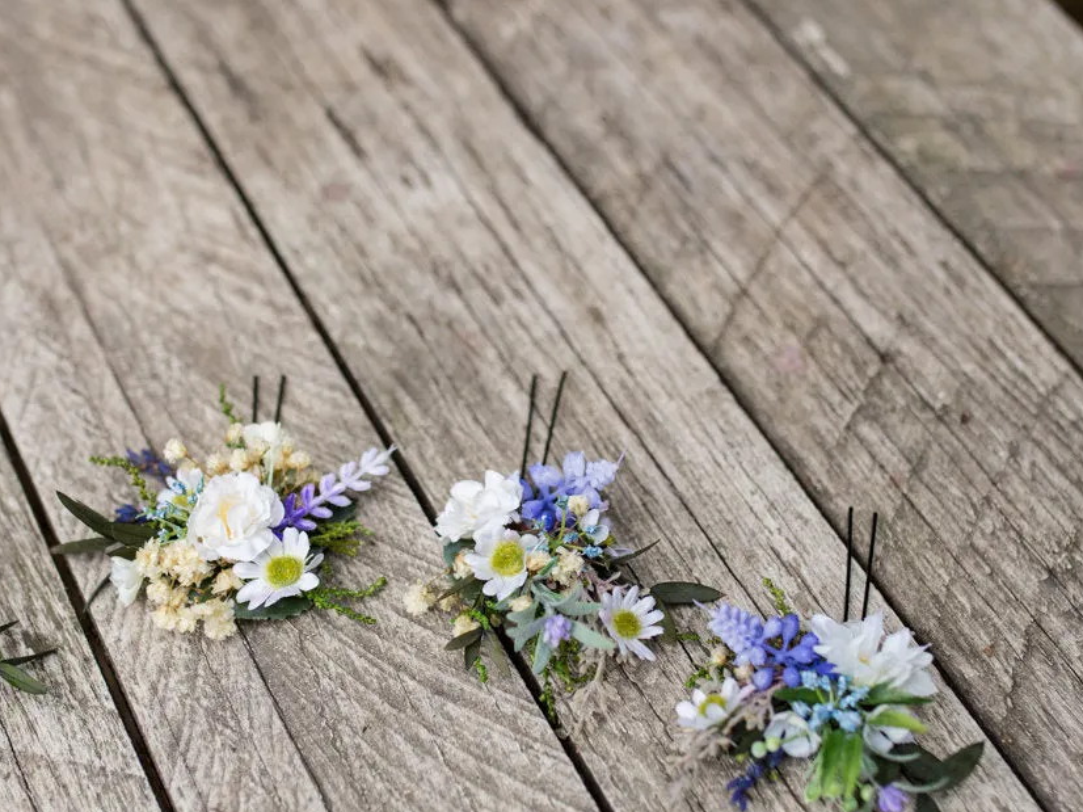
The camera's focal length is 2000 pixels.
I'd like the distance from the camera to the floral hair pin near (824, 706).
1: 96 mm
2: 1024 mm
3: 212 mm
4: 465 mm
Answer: 4
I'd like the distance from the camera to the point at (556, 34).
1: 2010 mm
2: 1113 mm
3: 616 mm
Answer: 3
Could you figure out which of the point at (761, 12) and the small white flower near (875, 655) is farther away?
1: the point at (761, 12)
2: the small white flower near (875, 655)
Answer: 1
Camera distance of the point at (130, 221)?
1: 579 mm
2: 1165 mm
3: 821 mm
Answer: 1
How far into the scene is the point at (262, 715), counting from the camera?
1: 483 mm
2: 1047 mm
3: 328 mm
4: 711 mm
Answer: 1
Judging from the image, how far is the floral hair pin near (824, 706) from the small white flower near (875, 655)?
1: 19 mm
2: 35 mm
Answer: 1
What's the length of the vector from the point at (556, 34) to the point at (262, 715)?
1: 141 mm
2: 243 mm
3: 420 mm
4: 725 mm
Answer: 2
